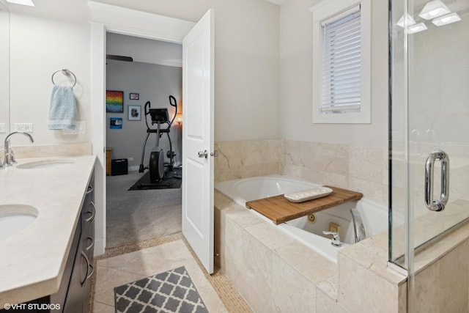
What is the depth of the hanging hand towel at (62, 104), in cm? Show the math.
Endpoints: (65, 86), (61, 129)
True size ~ 36.0 cm
Apparent size = sqrt((65 - 61)**2 + (129 - 86)**2) = 43 px
Focal length ~ 240 px
Depth = focal length * true size / apparent size = 240 * 36.0 / 43 = 200.9 cm
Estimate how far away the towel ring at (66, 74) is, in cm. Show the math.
Endpoints: (50, 78), (76, 78)
True size ~ 21.9 cm
Apparent size = 76 - 50 = 26 px
Depth = focal length * true size / apparent size = 240 * 21.9 / 26 = 202.2 cm
